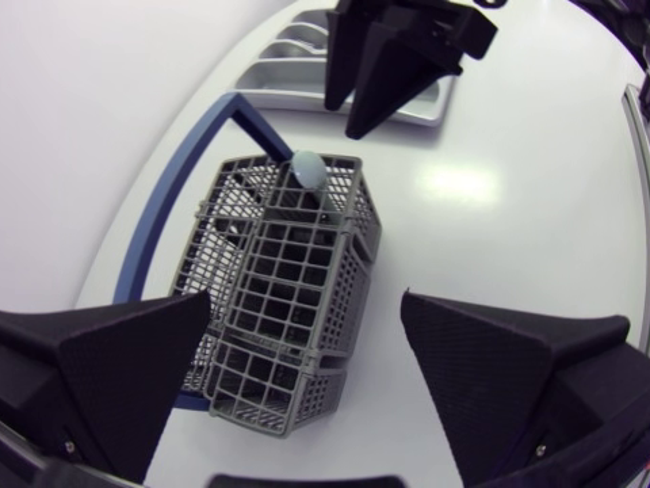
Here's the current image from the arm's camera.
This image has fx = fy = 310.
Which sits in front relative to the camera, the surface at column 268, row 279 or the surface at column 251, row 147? The surface at column 268, row 279 is closer.
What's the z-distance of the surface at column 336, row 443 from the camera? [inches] Looks like 10.3 inches.
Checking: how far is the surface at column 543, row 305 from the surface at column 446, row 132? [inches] 9.5 inches
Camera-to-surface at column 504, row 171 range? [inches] Roughly 12.2 inches from the viewpoint.
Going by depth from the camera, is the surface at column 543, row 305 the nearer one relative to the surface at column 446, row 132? yes
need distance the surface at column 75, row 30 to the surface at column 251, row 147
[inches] Around 17.4 inches, point to point.
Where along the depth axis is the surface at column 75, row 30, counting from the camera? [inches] Roughly 12.5 inches from the viewpoint.
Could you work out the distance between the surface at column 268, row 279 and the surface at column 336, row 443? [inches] That's roughly 7.4 inches.
